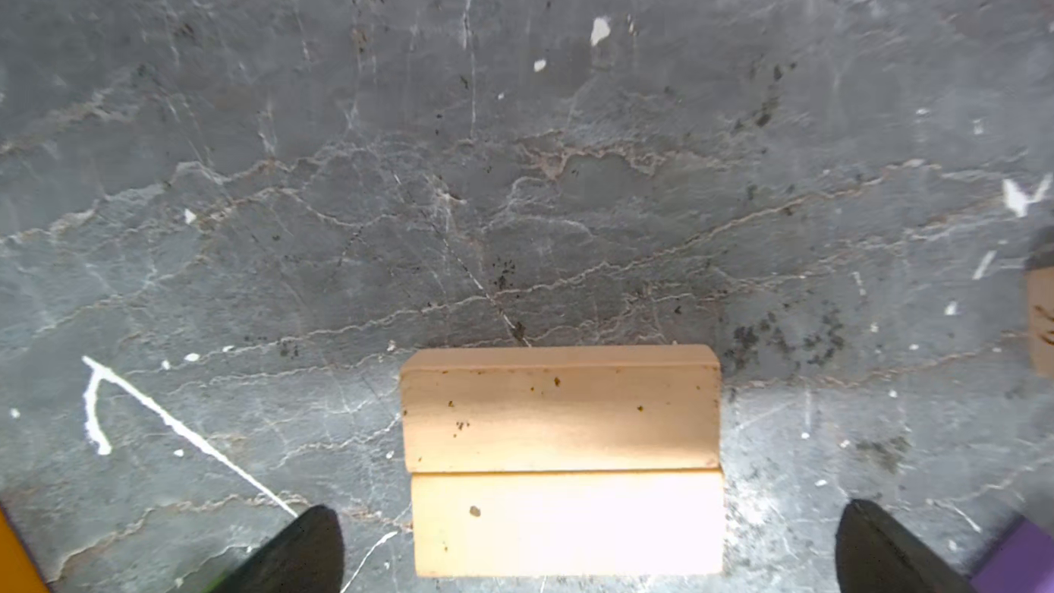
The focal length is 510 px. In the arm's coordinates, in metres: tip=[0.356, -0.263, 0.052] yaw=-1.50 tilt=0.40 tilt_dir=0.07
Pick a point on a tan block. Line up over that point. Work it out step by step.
Tan block: pixel (561, 408)
Where the gripper would land: (586, 474)
Gap right in the image: about -0.006 m
Gap up in the image: about 0.014 m
Image right, in the arm's axes = (cos(yaw), sin(yaw)) = (cos(-1.50), sin(-1.50)) = (0.071, -0.997)
Image up, in the arm's axes = (-sin(yaw), cos(yaw)) = (0.997, 0.071)
Move = gap right * image right + gap up * image up = -0.006 * (0.071, -0.997) + 0.014 * (0.997, 0.071) = (0.014, 0.007) m
Target = tip + move = (0.356, -0.263) + (0.014, 0.007) = (0.370, -0.256) m
Distance to move = sqrt(0.014^2 + 0.007^2) = 0.016 m
Already lined up (within 0.02 m)? 0.016 < 0.02, so yes
